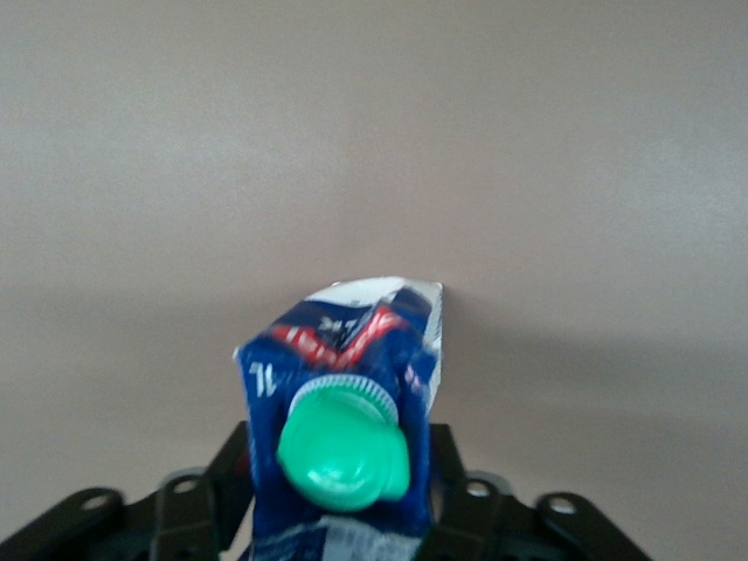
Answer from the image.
Determine whether the green cap located at (x=344, y=447) is narrower than 60 millimetres. Yes or no?
Answer: Yes
